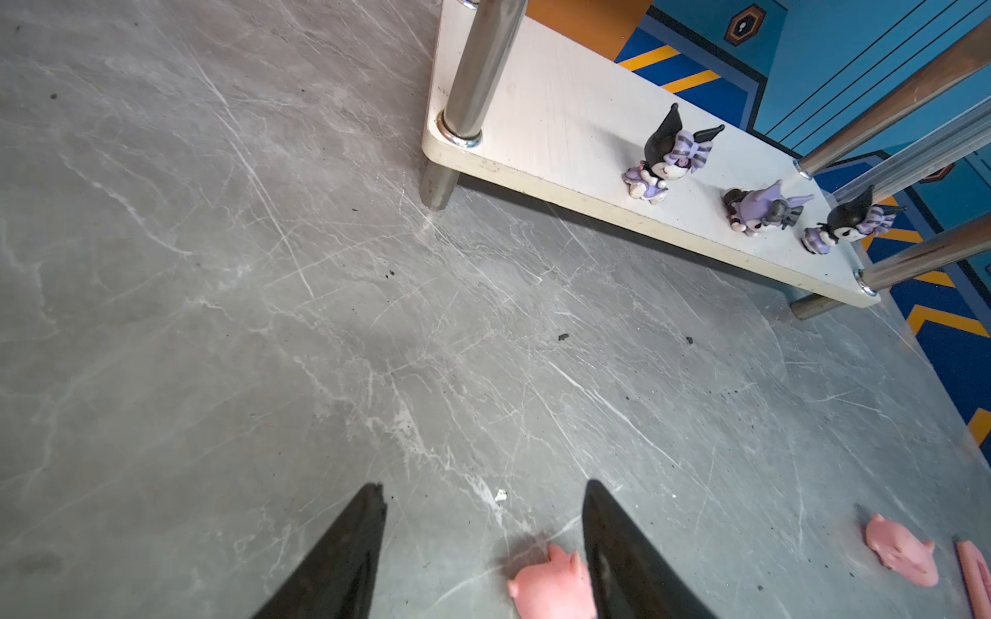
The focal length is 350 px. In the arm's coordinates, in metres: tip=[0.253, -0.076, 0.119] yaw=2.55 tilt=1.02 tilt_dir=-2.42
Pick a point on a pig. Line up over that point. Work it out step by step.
Pig: pixel (552, 587)
Going straight down, the gripper lands at: (398, 507)
Offset right in the image ≈ 0.073 m
Offset up in the image ≈ -0.033 m
Image right, in the arm's axes = (cos(yaw), sin(yaw)) = (cos(2.55), sin(2.55)) = (-0.830, 0.558)
Image up, in the arm's axes = (-sin(yaw), cos(yaw)) = (-0.558, -0.830)
Move = offset right × image right + offset up × image up = 0.073 × (-0.830, 0.558) + (-0.033) × (-0.558, -0.830) = (-0.042, 0.068) m
New position = tip + move = (0.253, -0.076) + (-0.042, 0.068) = (0.211, -0.008) m
Distance to move = √((-0.042)² + 0.068²) = 0.080 m
Lined up before moving (within 0.02 m)? 0.080 ≥ 0.02, so no
